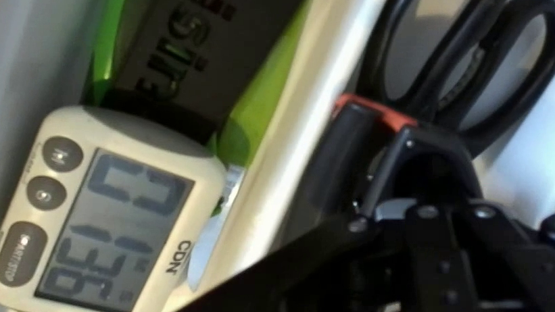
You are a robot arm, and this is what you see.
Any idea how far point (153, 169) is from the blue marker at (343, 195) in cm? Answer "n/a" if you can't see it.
n/a
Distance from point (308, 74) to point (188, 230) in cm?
I'd say 7.2 centimetres.
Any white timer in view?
yes
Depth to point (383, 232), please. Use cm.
That's 12.6 centimetres.
